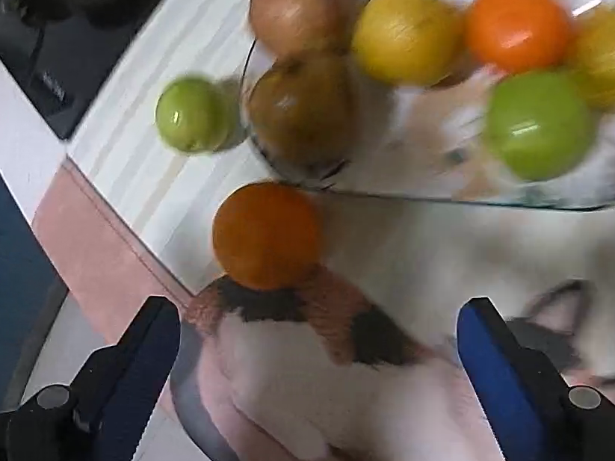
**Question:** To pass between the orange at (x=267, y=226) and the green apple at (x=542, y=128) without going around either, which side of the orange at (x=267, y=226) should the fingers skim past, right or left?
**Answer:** Right.

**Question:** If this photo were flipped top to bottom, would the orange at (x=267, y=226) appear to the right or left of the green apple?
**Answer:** Left.

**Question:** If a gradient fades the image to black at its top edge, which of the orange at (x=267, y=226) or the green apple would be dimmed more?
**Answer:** The green apple.

